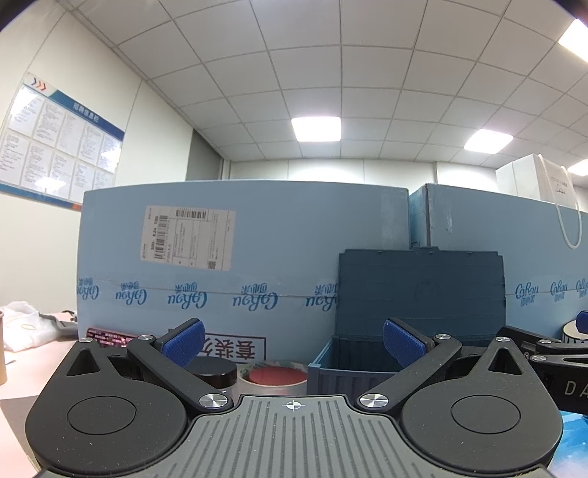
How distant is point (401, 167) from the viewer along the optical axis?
392.9 cm

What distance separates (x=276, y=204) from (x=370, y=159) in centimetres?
414.5

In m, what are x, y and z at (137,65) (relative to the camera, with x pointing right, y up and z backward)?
(-1.438, 1.735, -1.765)

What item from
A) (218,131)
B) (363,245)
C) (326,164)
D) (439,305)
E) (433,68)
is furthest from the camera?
(326,164)

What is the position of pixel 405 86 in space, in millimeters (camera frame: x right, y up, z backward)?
(1080, 1629, -2148)

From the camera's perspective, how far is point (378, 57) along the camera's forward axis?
1810 mm

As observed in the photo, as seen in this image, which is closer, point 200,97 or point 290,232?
point 290,232

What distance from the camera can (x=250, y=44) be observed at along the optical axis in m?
1.723

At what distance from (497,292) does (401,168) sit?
417.2cm

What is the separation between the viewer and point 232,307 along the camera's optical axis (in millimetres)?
322

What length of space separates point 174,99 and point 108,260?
9.597ft

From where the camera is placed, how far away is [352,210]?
32.5 cm

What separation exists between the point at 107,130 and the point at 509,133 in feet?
14.513

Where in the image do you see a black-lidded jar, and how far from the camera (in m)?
(215, 371), 0.209 m

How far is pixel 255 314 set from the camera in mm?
321

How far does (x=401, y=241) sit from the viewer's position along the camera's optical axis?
319mm

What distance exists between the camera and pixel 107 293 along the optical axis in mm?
321

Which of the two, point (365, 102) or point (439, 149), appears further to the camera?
point (439, 149)
